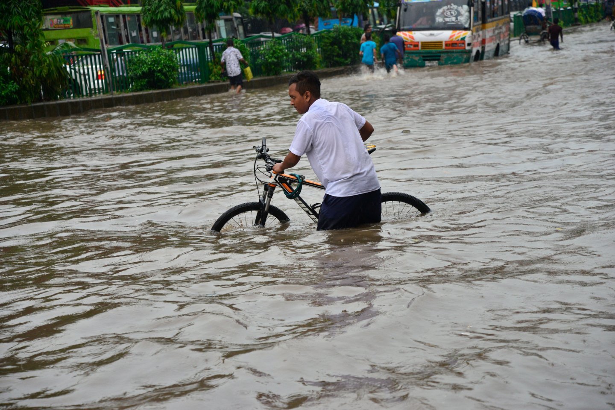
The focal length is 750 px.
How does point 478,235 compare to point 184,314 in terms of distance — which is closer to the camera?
point 184,314

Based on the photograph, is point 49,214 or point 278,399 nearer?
point 278,399

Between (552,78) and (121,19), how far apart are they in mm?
15190

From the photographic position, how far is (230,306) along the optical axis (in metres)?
4.56

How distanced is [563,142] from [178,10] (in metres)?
15.8

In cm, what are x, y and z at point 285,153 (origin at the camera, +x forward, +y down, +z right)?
(1105, -75, -33)

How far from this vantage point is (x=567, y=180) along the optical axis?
7867mm

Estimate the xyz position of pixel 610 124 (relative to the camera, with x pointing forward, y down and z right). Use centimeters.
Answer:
(1151, -123, 467)

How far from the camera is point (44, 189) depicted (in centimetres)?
953

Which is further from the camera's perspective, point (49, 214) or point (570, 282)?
point (49, 214)

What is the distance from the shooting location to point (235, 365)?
3.65m

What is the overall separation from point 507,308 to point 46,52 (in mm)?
18351

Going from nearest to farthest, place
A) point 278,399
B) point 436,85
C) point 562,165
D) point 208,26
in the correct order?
point 278,399 < point 562,165 < point 436,85 < point 208,26

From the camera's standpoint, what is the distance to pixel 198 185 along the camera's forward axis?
930 cm

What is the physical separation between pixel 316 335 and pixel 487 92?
48.2ft

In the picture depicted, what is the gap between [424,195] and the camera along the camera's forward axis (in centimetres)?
792

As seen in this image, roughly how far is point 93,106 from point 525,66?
45.2ft

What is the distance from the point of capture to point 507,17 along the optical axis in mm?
32812

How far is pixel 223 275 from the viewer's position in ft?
17.5

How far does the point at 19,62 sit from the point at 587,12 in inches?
2037

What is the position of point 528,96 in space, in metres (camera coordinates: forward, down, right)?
(16.25, -2.35, 4.80)

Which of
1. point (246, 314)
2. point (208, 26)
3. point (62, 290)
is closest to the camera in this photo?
point (246, 314)

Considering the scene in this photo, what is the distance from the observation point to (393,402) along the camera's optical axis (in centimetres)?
314
